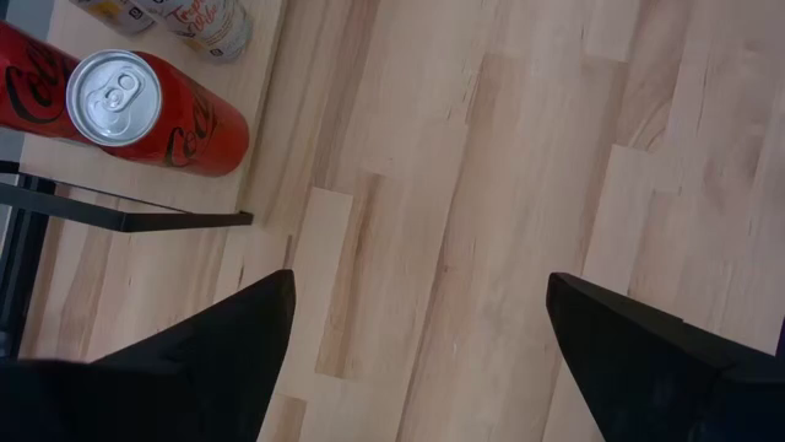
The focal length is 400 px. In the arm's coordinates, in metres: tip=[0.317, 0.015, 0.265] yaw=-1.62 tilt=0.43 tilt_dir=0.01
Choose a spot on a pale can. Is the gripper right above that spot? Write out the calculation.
Pale can: pixel (211, 23)
Going straight down, the gripper lands at: (414, 267)
Error right in the picture ~ -0.148 m
Error up in the picture ~ 0.180 m
Picture right, in the arm's axes = (cos(yaw), sin(yaw)) = (cos(-1.62), sin(-1.62)) = (-0.049, -0.999)
Picture up, in the arm's axes = (-sin(yaw), cos(yaw)) = (0.999, -0.049)
Move = error right * picture right + error up * picture up = -0.148 * (-0.049, -0.999) + 0.180 * (0.999, -0.049) = (0.187, 0.139) m
New position = tip + move = (0.317, 0.015) + (0.187, 0.139) = (0.504, 0.154) m
Distance to move = sqrt(0.187**2 + 0.139**2) = 0.233 m
Lined up (within 0.02 m)? 0.233 >= 0.02, so no
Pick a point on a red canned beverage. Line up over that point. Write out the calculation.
Red canned beverage: pixel (37, 66)
Going straight down, the gripper lands at: (414, 267)
Error right in the picture ~ -0.237 m
Error up in the picture ~ 0.129 m
Picture right, in the arm's axes = (cos(yaw), sin(yaw)) = (cos(-1.62), sin(-1.62)) = (-0.049, -0.999)
Picture up, in the arm's axes = (-sin(yaw), cos(yaw)) = (0.999, -0.049)
Move = error right * picture right + error up * picture up = -0.237 * (-0.049, -0.999) + 0.129 * (0.999, -0.049) = (0.140, 0.230) m
New position = tip + move = (0.317, 0.015) + (0.140, 0.230) = (0.457, 0.245) m
Distance to move = sqrt(0.140**2 + 0.230**2) = 0.269 m
Lined up before moving (within 0.02 m)? 0.269 >= 0.02, so no
